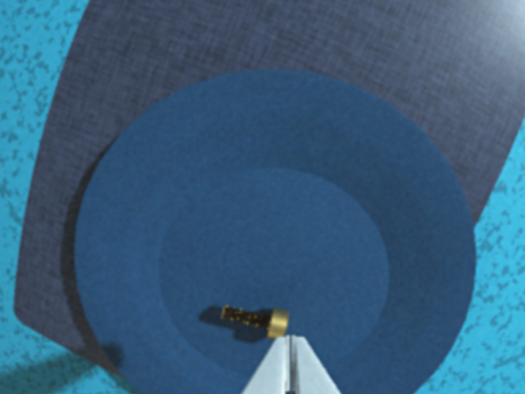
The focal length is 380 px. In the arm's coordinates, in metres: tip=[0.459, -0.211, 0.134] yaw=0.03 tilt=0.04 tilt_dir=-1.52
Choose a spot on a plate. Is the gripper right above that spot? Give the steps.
Plate: at (271, 234)
Going straight down, the gripper lands at: (290, 256)
Offset right in the picture ≈ -0.011 m
Offset up in the picture ≈ 0.013 m
Picture right, in the arm's axes = (cos(yaw), sin(yaw)) = (cos(0.03), sin(0.03)) = (1.000, 0.030)
Picture up, in the arm's axes = (-sin(yaw), cos(yaw)) = (-0.030, 1.000)
Move = offset right × picture right + offset up × picture up = -0.011 × (1.000, 0.030) + 0.013 × (-0.030, 1.000) = (-0.011, 0.013) m
New position = tip + move = (0.459, -0.211) + (-0.011, 0.013) = (0.448, -0.198) m
Distance to move = √((-0.011)² + 0.013²) = 0.017 m
Lined up (within 0.02 m)? 0.017 < 0.02, so yes
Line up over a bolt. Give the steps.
Bolt: at (268, 322)
Going straight down, the gripper lands at: (290, 256)
Offset right in the picture ≈ -0.013 m
Offset up in the picture ≈ -0.036 m
Picture right, in the arm's axes = (cos(yaw), sin(yaw)) = (cos(0.03), sin(0.03)) = (1.000, 0.030)
Picture up, in the arm's axes = (-sin(yaw), cos(yaw)) = (-0.030, 1.000)
Move = offset right × picture right + offset up × picture up = -0.013 × (1.000, 0.030) + (-0.036) × (-0.030, 1.000) = (-0.012, -0.036) m
New position = tip + move = (0.459, -0.211) + (-0.012, -0.036) = (0.447, -0.247) m
Distance to move = √((-0.012)² + (-0.036)²) = 0.038 m
Lined up already (within 0.02 m)? 0.038 ≥ 0.02, so no
